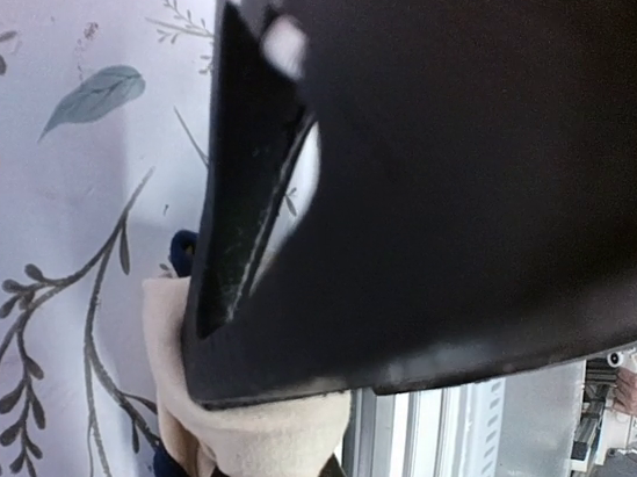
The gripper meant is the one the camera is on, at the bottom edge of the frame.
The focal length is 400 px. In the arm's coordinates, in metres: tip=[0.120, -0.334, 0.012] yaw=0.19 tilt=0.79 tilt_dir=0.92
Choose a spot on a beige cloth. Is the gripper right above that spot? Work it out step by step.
Beige cloth: at (273, 447)
Going straight down, the gripper lands at: (245, 446)
Error right in the image ≈ -0.017 m, ignoring height (the point only appears right of the landing spot because of the viewpoint)
Error up in the image ≈ 0.017 m
Image right, in the arm's axes = (cos(yaw), sin(yaw)) = (cos(0.19), sin(0.19)) = (0.982, 0.189)
Image up, in the arm's axes = (-sin(yaw), cos(yaw)) = (-0.189, 0.982)
Move = error right × image right + error up × image up = -0.017 × (0.982, 0.189) + 0.017 × (-0.189, 0.982) = (-0.020, 0.013) m
New position = tip + move = (0.120, -0.334) + (-0.020, 0.013) = (0.100, -0.321) m
Distance to move = √((-0.020)² + 0.013²) = 0.024 m
Lined up (within 0.02 m)? 0.024 ≥ 0.02, so no
